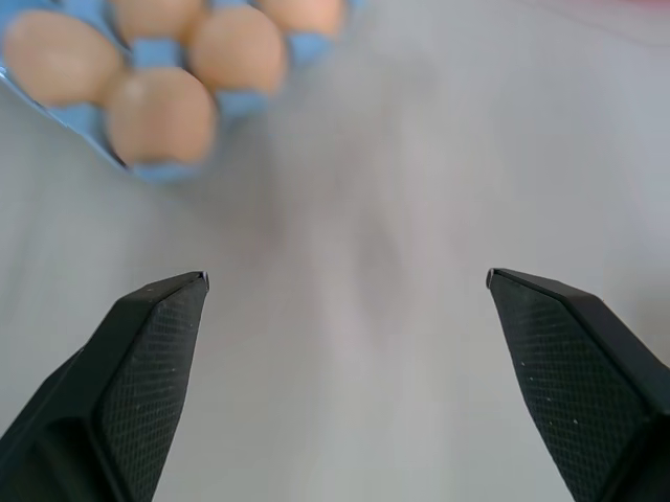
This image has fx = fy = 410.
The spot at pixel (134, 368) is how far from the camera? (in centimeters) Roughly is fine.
approximately 6 cm
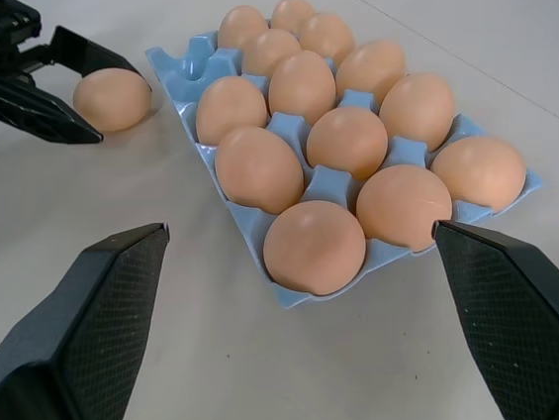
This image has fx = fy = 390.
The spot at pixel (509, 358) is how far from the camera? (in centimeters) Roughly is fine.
approximately 7 cm
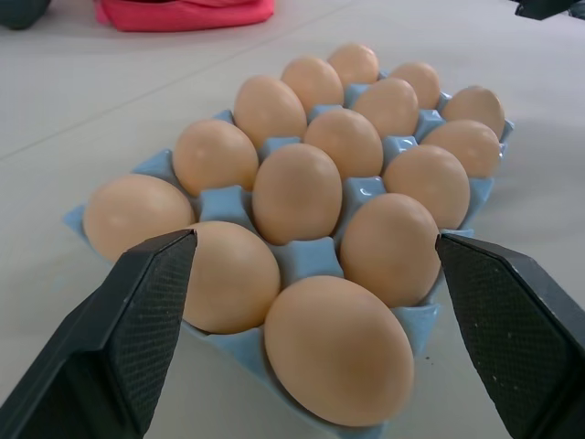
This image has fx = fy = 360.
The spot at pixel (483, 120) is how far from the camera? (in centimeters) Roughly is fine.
approximately 22 cm
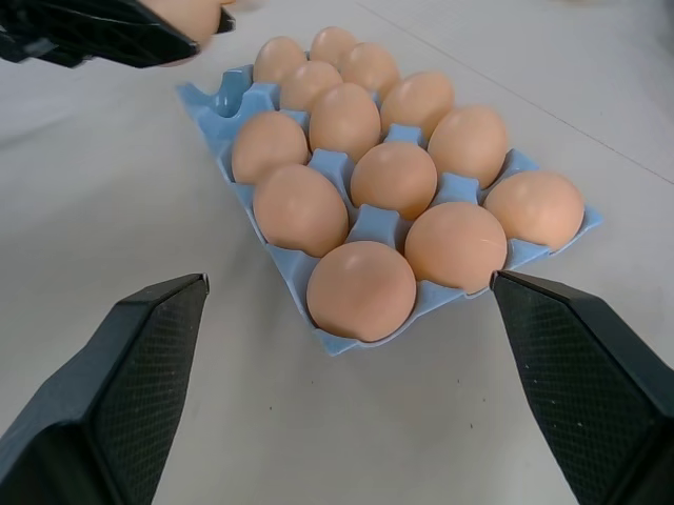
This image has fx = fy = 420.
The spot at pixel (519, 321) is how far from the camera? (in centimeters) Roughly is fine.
approximately 9 cm
